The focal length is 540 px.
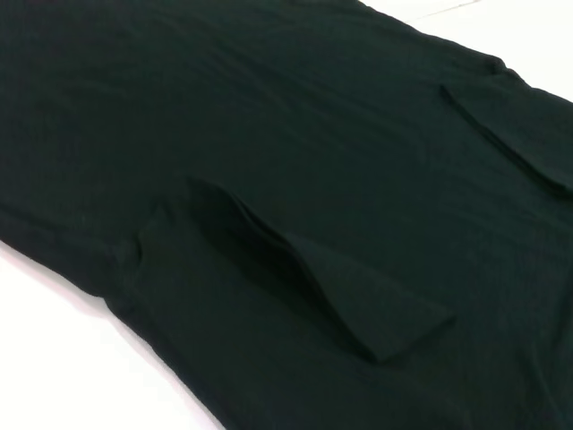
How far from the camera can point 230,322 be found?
10.75 inches

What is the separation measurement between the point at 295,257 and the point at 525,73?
1.320 feet

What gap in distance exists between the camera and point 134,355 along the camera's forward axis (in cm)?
25.5

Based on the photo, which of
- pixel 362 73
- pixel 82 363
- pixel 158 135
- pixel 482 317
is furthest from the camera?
pixel 362 73

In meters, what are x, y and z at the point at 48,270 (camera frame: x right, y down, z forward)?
(-0.121, 0.028, 0.288)

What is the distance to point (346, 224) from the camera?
347 millimetres

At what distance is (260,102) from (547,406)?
0.997 ft

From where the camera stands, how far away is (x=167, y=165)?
0.370 meters

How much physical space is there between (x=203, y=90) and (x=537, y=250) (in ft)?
0.923

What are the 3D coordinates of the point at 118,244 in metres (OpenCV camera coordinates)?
(-0.089, 0.014, 0.302)

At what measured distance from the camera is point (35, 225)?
0.307 metres

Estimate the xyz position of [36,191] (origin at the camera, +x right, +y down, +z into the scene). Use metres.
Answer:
(-0.146, -0.016, 0.330)

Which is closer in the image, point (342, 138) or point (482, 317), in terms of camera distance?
point (482, 317)

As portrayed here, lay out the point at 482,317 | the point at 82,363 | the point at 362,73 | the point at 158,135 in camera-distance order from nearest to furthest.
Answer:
the point at 82,363 → the point at 482,317 → the point at 158,135 → the point at 362,73

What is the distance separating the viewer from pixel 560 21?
2.394ft

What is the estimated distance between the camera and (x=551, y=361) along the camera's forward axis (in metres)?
0.283

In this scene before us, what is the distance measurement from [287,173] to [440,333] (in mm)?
154

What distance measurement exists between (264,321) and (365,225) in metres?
0.107

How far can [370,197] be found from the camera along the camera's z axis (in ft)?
1.223

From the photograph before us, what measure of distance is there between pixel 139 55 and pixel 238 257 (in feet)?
0.876

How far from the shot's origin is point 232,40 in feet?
1.774

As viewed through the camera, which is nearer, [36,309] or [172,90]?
[36,309]

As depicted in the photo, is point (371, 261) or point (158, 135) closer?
point (371, 261)
